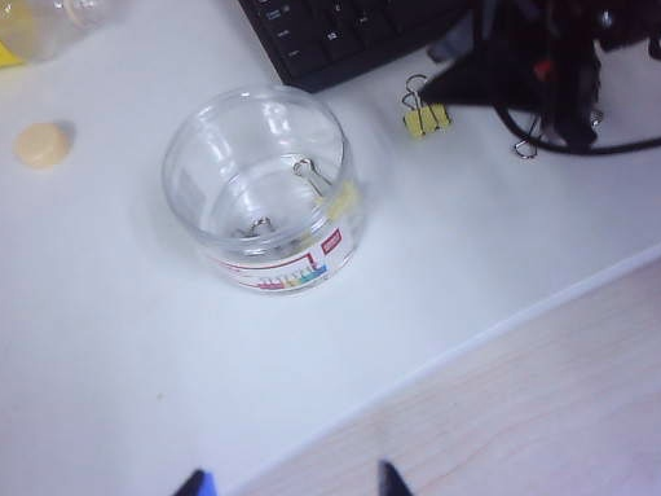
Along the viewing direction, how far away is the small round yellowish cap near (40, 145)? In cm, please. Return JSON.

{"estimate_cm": 41.2}

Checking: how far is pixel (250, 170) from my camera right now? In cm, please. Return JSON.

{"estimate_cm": 38.2}

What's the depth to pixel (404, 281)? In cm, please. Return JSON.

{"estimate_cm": 33.2}

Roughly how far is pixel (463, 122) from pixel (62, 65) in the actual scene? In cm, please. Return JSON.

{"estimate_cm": 31.1}

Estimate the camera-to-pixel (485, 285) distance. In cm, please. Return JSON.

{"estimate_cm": 32.2}

